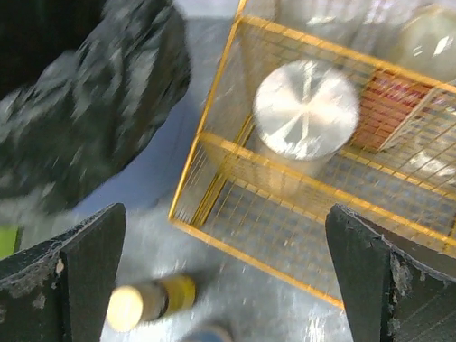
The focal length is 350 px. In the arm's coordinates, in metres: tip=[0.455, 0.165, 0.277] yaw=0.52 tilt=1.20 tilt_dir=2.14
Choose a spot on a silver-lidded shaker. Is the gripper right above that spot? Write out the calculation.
Silver-lidded shaker: pixel (305, 114)
Where the gripper would land: (255, 257)
Offset right in the image ≈ 0.045 m
Offset up in the image ≈ 0.077 m
Image right, in the arm's axes = (cos(yaw), sin(yaw)) = (cos(0.52), sin(0.52)) = (0.868, 0.497)
Image up, in the arm's axes = (-sin(yaw), cos(yaw)) = (-0.497, 0.868)
Move = offset right · image right + offset up · image up = 0.045 · (0.868, 0.497) + 0.077 · (-0.497, 0.868) = (0.001, 0.089) m
Target = tip + move = (0.455, 0.165) + (0.001, 0.089) = (0.456, 0.254) m
Distance to move = √(0.001² + 0.089²) = 0.089 m
Lined up (within 0.02 m)? 0.089 ≥ 0.02, so no
